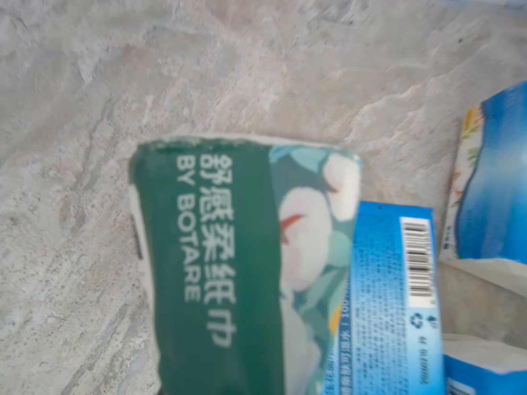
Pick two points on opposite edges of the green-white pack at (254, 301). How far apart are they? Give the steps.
True span ≈ 3.9 cm
Edge pixels: (150, 302), (341, 301)
Span in the image = √((341 − 150)² + (302 − 301)²) = 191 px
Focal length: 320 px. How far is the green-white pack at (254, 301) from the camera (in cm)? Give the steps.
Distance from the camera = focal length × true span ÷ span in the image = 320 × 3.9 ÷ 191 = 6.5 cm
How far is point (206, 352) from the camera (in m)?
0.060
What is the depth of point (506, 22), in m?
0.326
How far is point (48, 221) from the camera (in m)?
0.222
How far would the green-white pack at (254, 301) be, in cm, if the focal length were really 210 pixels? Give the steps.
Distance from the camera = focal length × true span ÷ span in the image = 210 × 3.9 ÷ 191 = 4.3 cm
